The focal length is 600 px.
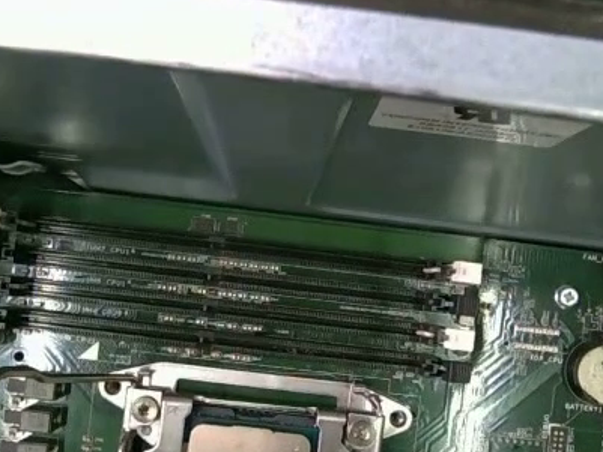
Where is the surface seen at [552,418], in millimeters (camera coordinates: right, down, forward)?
(85, 65, 198)

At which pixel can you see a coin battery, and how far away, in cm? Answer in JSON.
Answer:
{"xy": [600, 371], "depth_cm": 19.4}

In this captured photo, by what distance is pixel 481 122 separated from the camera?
93mm

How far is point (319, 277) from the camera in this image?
0.197 m

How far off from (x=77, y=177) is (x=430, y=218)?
0.371ft

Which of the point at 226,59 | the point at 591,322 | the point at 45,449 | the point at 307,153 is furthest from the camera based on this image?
the point at 591,322

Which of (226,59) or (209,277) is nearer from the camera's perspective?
(226,59)

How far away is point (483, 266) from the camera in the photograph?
0.203m

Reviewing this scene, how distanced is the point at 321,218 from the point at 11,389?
11.6 centimetres

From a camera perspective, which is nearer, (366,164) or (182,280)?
(366,164)

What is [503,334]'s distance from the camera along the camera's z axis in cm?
20.0

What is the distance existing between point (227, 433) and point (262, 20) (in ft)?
0.517

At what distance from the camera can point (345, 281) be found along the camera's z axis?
0.197 meters

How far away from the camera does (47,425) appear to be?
182 mm

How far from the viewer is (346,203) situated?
0.171m

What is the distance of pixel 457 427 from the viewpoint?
196mm

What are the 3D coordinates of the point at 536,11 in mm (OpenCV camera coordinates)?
(20, -18, 52)

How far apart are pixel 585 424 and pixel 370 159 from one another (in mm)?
138
